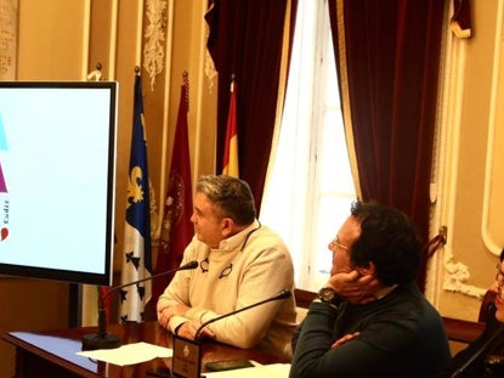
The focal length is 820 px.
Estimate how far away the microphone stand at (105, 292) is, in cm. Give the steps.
Edge pixels: (194, 260), (107, 348)
Actual size ≈ 37.5 cm
Apparent size = √((194 - 107)² + (348 - 260)²) = 124 px
Distance = focal length × actual size / apparent size = 820 × 37.5 / 124 = 248.0 cm
